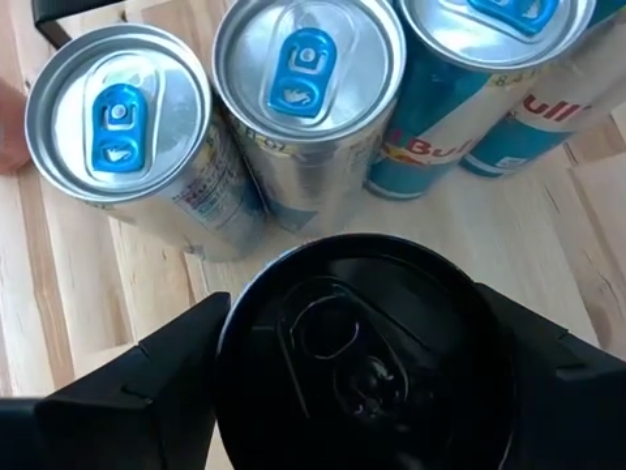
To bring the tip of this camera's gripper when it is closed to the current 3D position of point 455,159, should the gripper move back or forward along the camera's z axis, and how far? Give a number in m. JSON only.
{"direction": "forward", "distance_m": 0.072}

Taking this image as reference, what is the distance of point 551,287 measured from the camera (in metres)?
0.23

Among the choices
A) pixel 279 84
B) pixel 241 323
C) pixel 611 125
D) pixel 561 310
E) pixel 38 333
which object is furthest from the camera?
pixel 611 125

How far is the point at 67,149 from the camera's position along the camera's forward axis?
0.359ft

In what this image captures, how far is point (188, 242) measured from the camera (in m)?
0.16

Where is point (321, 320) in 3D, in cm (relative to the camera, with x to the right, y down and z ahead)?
(0.1, 1.6, 7.8)

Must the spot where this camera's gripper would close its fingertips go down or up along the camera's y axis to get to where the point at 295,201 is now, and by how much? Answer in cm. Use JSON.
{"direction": "up", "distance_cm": 3.3}

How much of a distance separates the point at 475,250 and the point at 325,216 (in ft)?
0.32

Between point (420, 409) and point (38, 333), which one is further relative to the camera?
point (38, 333)

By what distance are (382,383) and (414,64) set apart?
0.292 ft

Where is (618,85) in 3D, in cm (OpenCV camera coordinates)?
(10.3, -5.0, 14.8)

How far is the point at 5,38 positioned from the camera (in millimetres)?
314

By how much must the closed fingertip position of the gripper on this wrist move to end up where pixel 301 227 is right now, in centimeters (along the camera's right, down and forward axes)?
(-0.9, -2.4, 10.5)

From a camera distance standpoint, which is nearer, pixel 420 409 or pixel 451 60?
pixel 420 409

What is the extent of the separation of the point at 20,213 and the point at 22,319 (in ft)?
0.25

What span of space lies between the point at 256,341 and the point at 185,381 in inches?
0.73

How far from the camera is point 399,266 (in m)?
0.08

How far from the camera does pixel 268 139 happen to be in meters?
0.11

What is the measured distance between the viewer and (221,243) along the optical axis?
184mm

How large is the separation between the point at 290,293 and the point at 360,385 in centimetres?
2.1

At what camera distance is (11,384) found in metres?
0.27

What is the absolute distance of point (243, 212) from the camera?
6.91 inches

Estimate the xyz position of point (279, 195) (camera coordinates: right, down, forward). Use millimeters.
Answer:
(-13, -15, 160)

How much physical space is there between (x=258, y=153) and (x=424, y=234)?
142 mm

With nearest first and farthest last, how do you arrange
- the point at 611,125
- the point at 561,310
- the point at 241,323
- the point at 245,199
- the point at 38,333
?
the point at 241,323 → the point at 245,199 → the point at 561,310 → the point at 38,333 → the point at 611,125

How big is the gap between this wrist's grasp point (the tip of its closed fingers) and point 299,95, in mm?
57
